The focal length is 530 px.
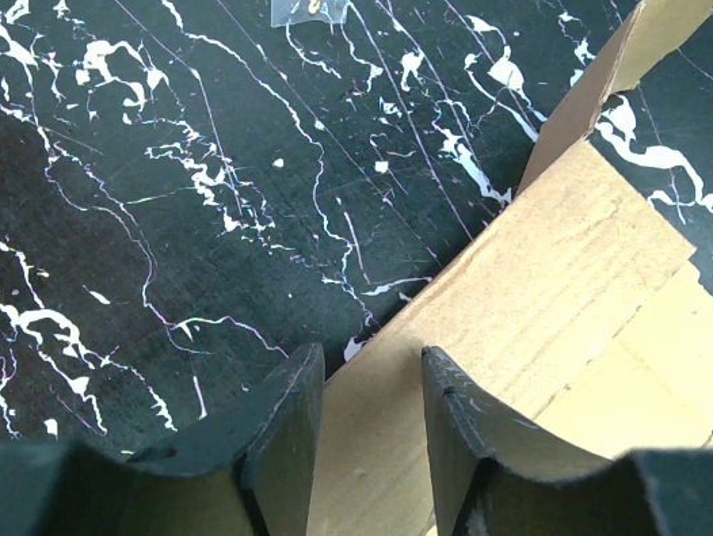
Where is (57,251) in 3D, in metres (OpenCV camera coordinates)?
(-0.136, -0.007, 0.246)

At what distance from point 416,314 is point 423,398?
0.079 feet

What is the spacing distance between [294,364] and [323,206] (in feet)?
0.446

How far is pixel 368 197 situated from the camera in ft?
0.828

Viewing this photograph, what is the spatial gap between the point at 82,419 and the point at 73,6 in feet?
0.651

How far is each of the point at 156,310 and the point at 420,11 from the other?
19.5 centimetres

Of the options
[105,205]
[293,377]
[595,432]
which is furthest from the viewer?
[105,205]

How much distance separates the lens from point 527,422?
0.089 m

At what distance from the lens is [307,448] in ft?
0.399

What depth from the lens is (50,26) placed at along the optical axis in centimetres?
26.5

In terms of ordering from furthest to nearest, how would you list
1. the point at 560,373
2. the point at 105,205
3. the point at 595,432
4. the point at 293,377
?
the point at 105,205 → the point at 595,432 → the point at 560,373 → the point at 293,377

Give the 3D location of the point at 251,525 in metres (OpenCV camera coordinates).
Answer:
(-0.014, 0.035, 0.070)

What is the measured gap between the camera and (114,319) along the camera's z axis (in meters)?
0.241

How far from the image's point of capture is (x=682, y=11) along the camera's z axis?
0.639 ft

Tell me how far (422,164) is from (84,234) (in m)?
0.160

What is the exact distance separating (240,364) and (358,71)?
152 mm

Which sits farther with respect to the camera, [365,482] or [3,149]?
[3,149]

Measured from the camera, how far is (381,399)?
0.153 m

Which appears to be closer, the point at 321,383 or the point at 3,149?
the point at 321,383

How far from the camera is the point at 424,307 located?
0.495 feet

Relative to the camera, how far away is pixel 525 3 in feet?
0.891

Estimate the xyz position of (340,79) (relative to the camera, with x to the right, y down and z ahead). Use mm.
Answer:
(-7, -92, 263)

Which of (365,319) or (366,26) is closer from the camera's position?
(365,319)
